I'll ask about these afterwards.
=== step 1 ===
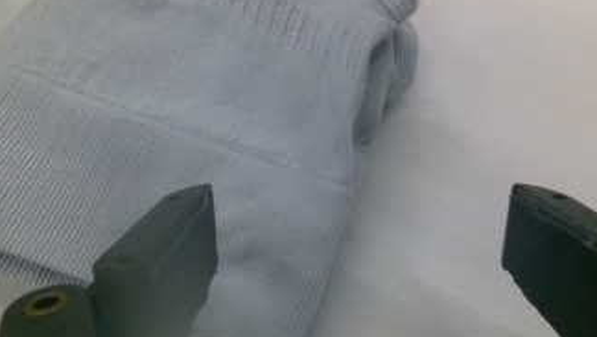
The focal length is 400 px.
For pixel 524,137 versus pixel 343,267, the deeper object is pixel 524,137.
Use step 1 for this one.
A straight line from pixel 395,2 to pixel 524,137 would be eight centimetres long.
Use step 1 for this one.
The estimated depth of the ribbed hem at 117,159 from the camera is fourteen centimetres.
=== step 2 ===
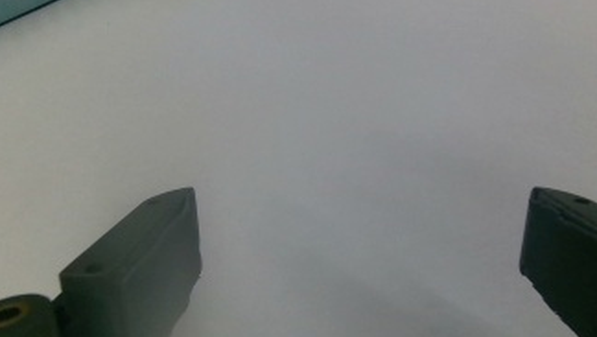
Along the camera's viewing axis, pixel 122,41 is twenty-eight centimetres out.
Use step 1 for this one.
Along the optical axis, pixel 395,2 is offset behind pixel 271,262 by three centimetres.
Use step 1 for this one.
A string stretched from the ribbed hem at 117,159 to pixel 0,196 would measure three centimetres.
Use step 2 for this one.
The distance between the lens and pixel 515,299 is thirteen centimetres.
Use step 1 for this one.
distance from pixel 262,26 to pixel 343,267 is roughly nine centimetres
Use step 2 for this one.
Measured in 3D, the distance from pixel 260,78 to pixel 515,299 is seventeen centimetres.
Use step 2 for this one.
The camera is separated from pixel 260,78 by twenty-three centimetres.
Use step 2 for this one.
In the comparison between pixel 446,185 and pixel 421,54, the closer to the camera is pixel 446,185.
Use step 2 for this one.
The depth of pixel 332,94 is twenty-one centimetres.
